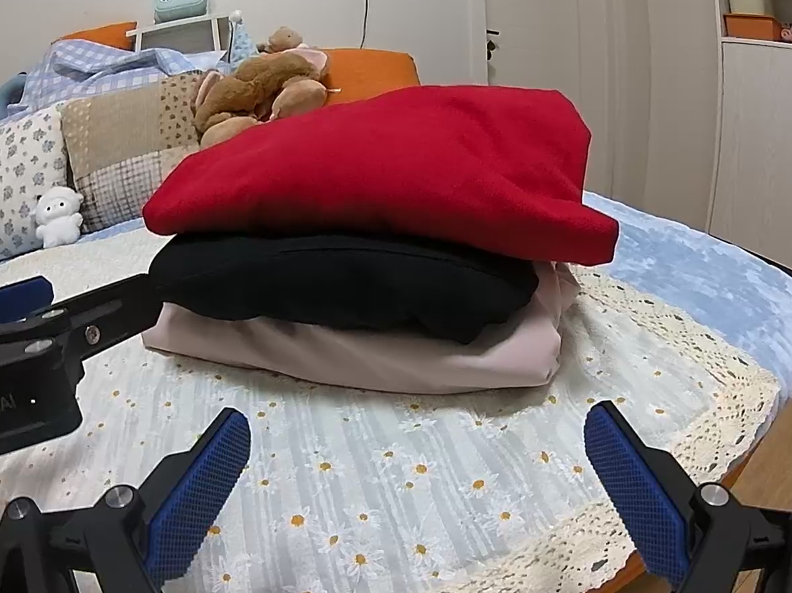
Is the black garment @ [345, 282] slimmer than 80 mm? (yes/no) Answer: yes
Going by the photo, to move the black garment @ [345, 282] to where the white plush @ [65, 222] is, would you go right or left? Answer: left
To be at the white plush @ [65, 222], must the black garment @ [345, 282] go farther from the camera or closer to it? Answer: farther
